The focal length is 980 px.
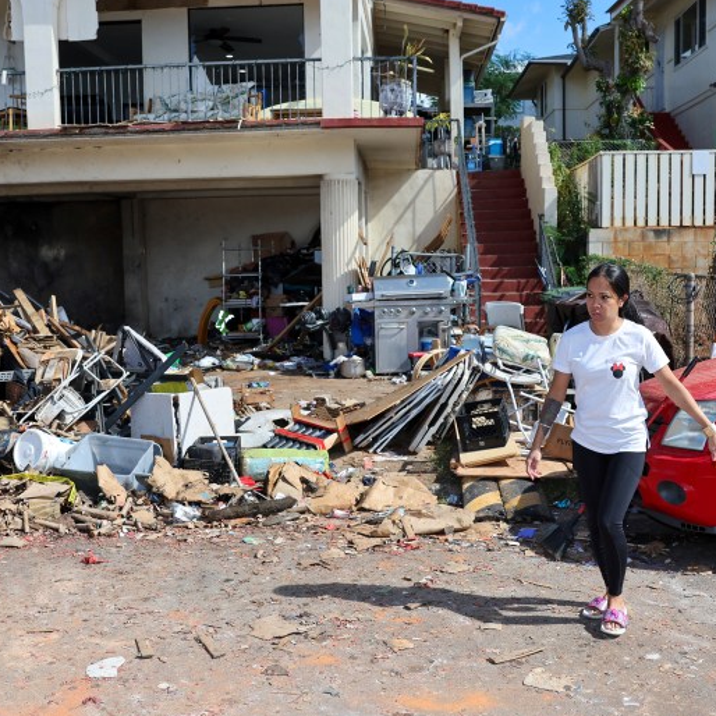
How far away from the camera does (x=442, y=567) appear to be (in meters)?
5.96

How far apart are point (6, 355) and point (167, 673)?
21.8 ft

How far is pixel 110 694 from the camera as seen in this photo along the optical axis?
421cm

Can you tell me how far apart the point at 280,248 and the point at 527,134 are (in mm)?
5343

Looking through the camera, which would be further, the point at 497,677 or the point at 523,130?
the point at 523,130

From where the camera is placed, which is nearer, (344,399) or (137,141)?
(344,399)

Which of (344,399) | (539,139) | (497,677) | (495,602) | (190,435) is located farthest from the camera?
(539,139)

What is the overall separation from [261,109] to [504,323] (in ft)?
16.8

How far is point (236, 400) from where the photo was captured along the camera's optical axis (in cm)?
1063

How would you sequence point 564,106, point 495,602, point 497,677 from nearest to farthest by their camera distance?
point 497,677 → point 495,602 → point 564,106

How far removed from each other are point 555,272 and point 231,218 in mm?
7240

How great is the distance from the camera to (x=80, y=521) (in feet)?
23.9

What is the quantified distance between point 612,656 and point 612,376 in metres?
1.31

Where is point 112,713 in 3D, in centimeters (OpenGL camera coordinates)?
(-100, -146, -402)

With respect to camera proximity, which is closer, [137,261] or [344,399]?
[344,399]

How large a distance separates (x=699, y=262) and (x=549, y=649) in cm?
1189

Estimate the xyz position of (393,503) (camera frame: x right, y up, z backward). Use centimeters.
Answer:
(27, -111, -746)

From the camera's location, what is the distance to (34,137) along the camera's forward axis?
14.7 metres

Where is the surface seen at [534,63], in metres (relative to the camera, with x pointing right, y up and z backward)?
(5.75, 9.62, -31.65)

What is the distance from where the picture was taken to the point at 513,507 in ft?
23.2

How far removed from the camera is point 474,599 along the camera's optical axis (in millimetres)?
5344

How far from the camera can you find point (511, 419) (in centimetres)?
891

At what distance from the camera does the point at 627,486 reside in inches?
184
